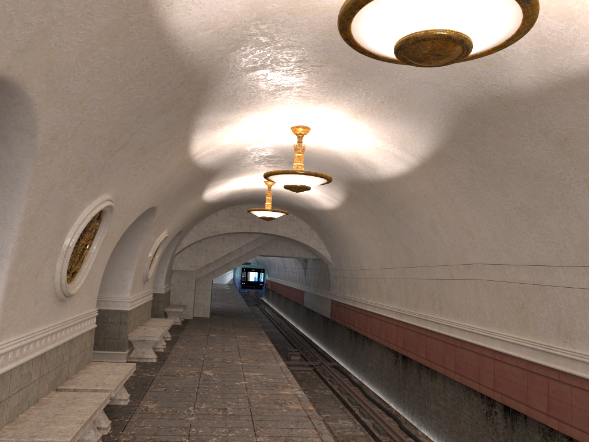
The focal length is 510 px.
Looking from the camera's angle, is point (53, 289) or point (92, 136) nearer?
point (92, 136)

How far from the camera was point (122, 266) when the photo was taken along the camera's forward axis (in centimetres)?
984

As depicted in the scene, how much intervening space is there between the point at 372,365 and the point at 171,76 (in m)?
10.5

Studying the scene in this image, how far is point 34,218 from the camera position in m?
4.10

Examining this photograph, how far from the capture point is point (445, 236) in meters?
8.15

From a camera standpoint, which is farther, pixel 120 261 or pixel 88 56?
pixel 120 261

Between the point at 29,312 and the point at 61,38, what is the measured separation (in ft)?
9.24

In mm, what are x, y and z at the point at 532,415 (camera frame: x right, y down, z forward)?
(2913, 2372, 6232)

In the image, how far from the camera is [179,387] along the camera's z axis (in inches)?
314

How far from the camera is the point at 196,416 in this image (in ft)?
21.3

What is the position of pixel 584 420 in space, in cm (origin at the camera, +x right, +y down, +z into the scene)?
(305, 210, 537)

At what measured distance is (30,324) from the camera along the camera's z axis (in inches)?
184

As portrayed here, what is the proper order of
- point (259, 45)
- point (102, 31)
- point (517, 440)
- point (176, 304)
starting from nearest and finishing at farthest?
point (102, 31)
point (259, 45)
point (517, 440)
point (176, 304)

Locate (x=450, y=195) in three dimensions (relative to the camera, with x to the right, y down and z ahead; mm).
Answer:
(2208, -363, 7240)

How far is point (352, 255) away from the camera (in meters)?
14.2

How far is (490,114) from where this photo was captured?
16.8 feet

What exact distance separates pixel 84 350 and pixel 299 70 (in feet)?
14.8

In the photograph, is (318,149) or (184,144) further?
(318,149)

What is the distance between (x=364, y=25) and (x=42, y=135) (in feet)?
7.38

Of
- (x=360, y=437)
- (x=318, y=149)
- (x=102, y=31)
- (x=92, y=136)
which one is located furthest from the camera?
(x=360, y=437)

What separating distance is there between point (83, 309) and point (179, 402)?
1.89 metres

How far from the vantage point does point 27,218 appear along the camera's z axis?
3.95m

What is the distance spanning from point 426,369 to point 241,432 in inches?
191
